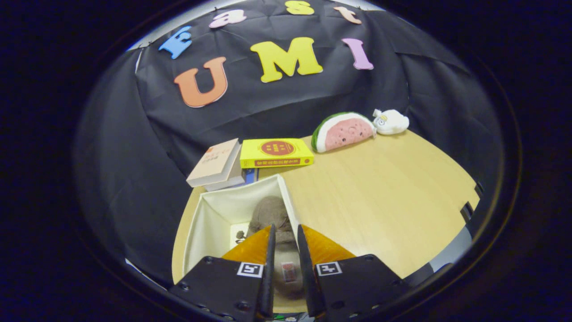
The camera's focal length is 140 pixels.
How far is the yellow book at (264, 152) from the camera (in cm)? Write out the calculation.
Actual size ≈ 26.7 cm
Opposite edges: (240, 154), (310, 150)
Size in pixels = √((310 - 240)² + (154 - 150)²) = 70 px
Depth = focal length × actual size / size in pixels = 140 × 26.7 / 70 = 53.4 cm
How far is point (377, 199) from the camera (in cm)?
33.0
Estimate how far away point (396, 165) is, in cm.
43.1
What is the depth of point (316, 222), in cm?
31.8
